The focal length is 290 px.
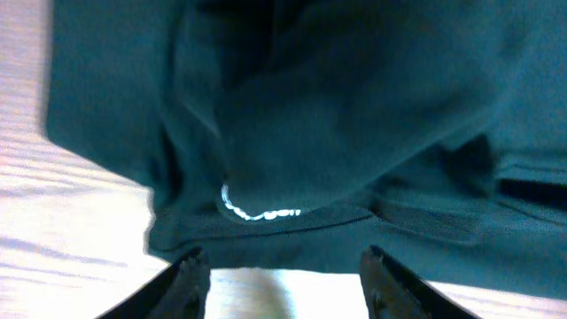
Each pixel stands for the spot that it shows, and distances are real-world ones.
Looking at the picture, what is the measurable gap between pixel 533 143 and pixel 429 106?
0.315ft

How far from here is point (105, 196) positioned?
19.9 cm

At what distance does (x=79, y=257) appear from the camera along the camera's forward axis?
222 millimetres

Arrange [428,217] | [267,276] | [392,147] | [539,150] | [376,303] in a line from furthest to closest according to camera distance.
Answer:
1. [267,276]
2. [539,150]
3. [428,217]
4. [392,147]
5. [376,303]

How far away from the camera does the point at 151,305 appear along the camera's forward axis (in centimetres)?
5.8

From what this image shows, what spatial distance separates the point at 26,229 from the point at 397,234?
0.268 meters

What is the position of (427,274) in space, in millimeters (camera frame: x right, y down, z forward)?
(99, 80, 200)

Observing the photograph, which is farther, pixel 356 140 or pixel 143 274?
pixel 143 274

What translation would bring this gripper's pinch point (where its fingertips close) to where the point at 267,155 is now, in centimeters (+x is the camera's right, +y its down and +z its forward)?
(-0.7, -3.5, 3.1)

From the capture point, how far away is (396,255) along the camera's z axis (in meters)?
0.194

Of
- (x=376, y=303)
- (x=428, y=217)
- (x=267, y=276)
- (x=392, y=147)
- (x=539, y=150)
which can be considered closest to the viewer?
(x=376, y=303)

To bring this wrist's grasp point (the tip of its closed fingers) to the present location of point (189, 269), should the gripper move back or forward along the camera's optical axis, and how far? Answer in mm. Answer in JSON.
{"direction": "back", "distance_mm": 19}

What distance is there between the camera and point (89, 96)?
0.164 m

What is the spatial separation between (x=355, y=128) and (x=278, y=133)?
33 mm

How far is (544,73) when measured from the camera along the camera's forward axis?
152 mm

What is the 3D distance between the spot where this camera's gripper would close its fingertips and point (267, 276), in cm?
14.2

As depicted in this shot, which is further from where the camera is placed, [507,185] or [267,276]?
[267,276]

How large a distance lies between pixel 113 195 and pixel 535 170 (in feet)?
0.897

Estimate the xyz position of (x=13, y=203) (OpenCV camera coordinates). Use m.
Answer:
(-0.195, 0.031, 0.204)

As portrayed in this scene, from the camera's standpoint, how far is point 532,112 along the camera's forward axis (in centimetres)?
16.0

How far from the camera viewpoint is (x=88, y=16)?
149 millimetres

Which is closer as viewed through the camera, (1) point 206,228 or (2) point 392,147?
(2) point 392,147

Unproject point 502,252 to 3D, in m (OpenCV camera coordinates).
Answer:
(0.146, 0.063, 0.191)

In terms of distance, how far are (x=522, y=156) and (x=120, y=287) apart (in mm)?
302

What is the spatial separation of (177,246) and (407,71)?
16.7cm

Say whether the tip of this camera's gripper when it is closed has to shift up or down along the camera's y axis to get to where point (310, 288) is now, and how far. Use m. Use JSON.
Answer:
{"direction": "down", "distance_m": 0.068}

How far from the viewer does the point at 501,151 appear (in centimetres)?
16.6
